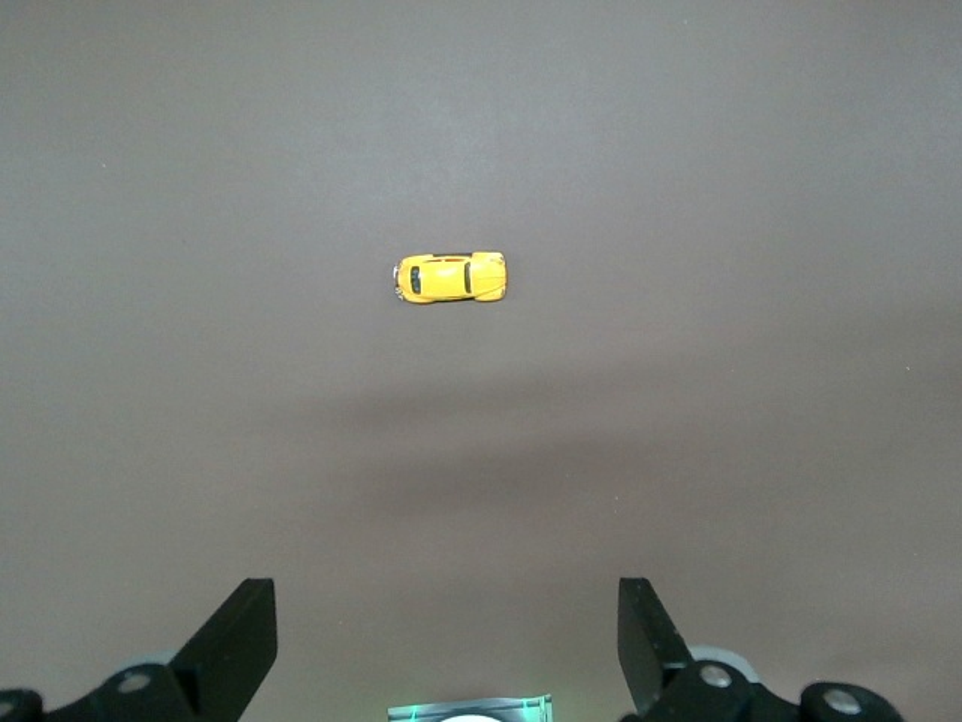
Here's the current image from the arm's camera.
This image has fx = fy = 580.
To grab the yellow beetle car, do I steer left or right?
Left.
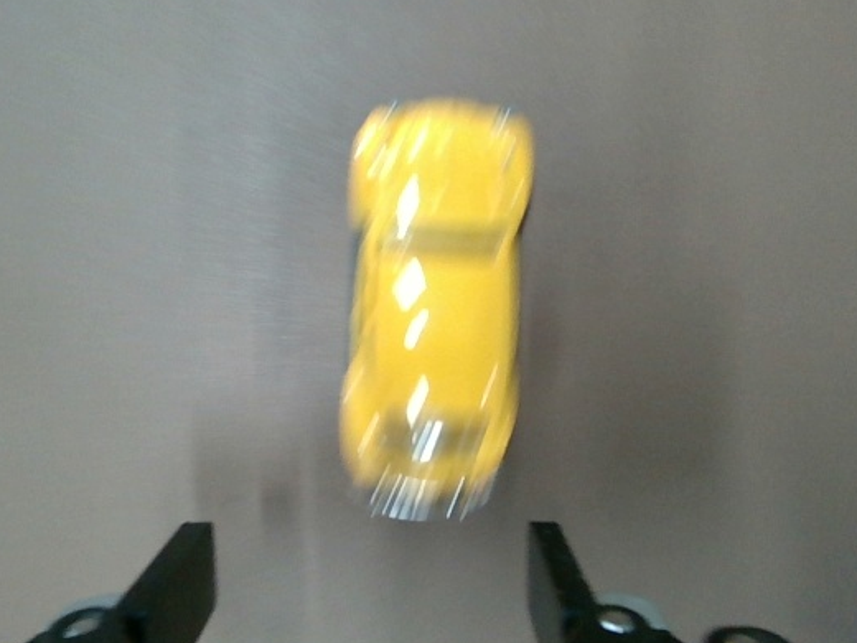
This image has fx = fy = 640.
To grab the yellow beetle car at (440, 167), do I steer left or right?
Right.
